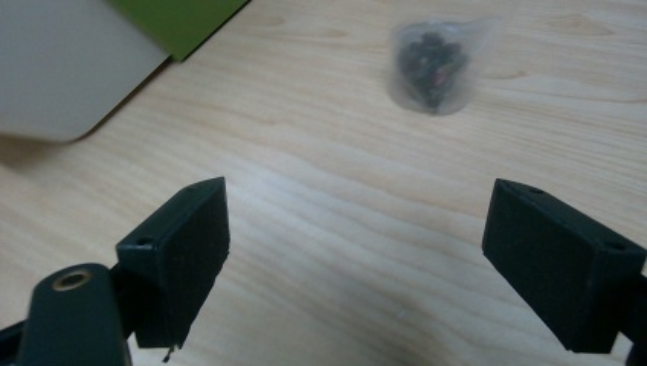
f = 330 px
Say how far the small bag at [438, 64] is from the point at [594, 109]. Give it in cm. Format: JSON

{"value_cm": 9.6}

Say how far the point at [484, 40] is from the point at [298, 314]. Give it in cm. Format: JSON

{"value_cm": 20.8}

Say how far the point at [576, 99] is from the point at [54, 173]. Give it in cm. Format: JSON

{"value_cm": 28.8}

